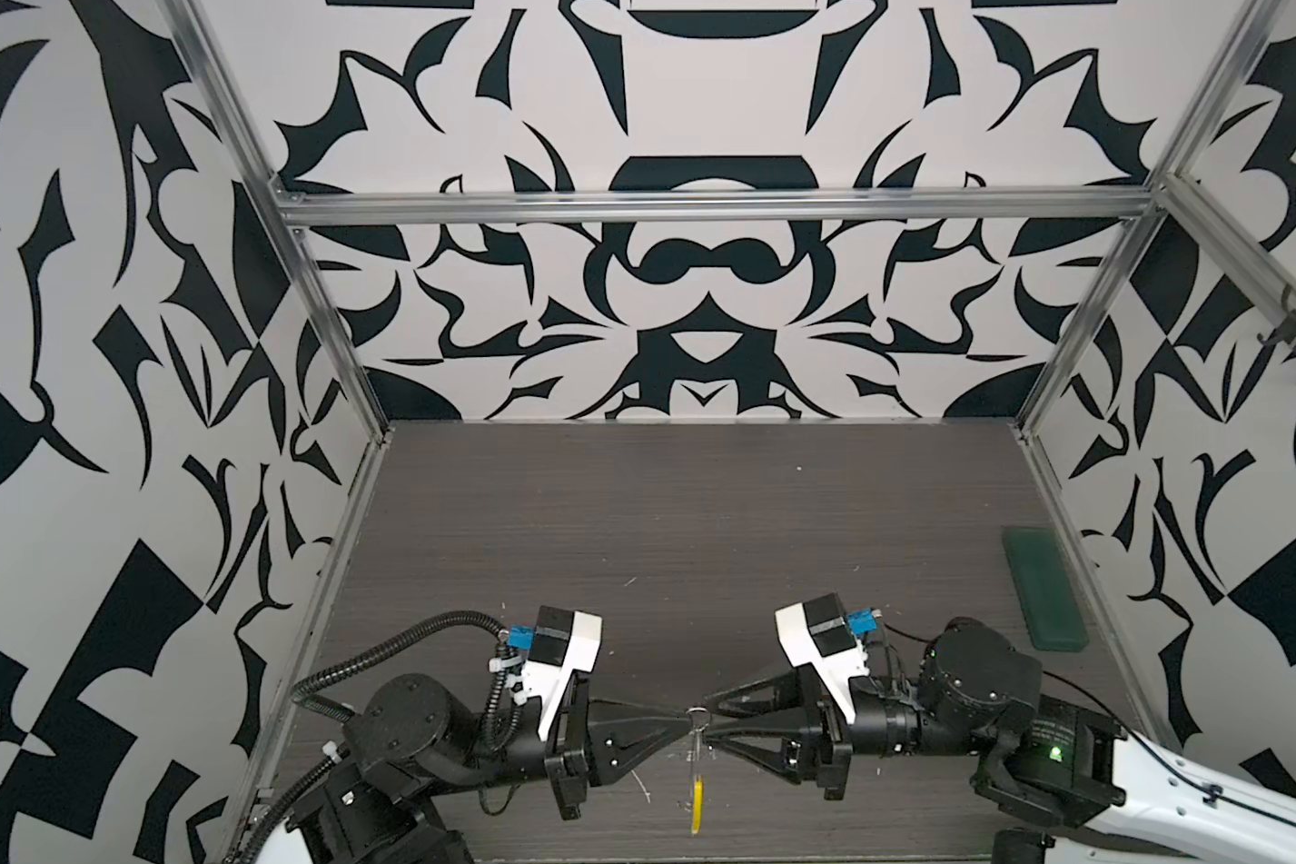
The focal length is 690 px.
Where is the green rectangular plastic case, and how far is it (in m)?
(1043, 571), 1.031 m
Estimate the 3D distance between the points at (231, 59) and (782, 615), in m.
0.919
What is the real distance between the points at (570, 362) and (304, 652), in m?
0.607
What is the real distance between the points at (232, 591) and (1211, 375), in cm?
126.7
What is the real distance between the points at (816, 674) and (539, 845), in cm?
50.9
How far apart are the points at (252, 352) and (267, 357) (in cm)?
2.6
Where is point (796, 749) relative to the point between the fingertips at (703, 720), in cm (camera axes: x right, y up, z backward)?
6.7, -1.5, 2.2
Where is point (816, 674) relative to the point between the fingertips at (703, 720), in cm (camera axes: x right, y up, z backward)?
7.5, 4.9, 5.5
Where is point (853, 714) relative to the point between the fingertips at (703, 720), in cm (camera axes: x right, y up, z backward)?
10.4, 1.6, 3.8
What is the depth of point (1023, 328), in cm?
112.9
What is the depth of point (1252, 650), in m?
0.762
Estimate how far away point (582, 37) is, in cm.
79.9
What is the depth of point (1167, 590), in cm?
94.5
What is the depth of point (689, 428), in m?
1.255
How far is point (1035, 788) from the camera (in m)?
0.472
